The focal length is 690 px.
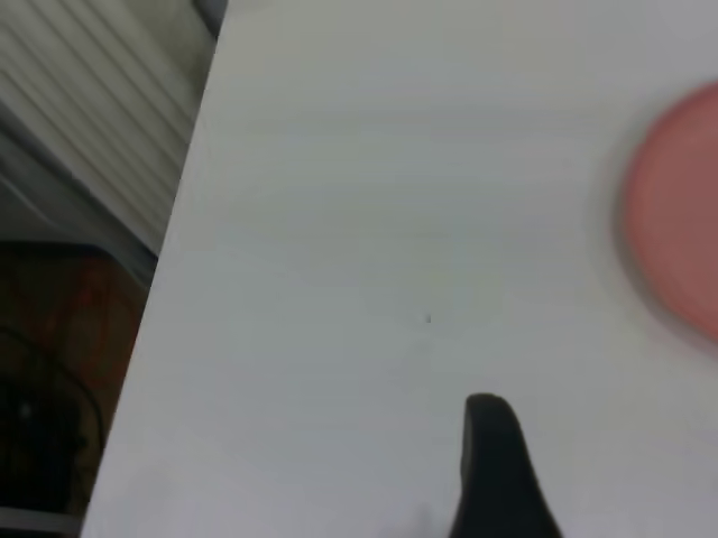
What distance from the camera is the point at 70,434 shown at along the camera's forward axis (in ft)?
5.115

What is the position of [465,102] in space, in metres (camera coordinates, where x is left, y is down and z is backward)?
(-0.073, -0.131, -0.515)

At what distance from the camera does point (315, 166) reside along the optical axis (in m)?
0.524

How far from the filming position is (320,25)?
22.49 inches

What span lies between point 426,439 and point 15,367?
4.935ft

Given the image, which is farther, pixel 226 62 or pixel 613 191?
pixel 226 62

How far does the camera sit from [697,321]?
42.0 centimetres

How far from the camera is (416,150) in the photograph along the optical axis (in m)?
0.510

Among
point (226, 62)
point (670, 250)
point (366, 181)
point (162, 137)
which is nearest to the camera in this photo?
point (670, 250)

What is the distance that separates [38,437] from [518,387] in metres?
1.405

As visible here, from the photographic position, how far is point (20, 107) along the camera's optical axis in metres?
0.677

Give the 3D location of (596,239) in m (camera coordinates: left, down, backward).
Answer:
(-0.151, -0.025, -0.456)

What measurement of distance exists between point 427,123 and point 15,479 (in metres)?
1.369

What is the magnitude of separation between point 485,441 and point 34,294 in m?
1.826

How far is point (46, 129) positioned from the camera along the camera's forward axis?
28.26 inches

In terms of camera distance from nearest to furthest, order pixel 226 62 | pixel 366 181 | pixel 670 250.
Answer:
pixel 670 250, pixel 366 181, pixel 226 62

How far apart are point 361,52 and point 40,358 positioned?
1393mm

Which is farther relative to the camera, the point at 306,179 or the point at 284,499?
the point at 306,179

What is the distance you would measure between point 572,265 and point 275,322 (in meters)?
0.207

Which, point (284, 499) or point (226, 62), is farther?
point (226, 62)

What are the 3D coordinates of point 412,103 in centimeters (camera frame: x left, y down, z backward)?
(-3.5, -13.3, -52.5)

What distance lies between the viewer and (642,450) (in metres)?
0.405

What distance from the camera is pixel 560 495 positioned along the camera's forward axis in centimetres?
40.6
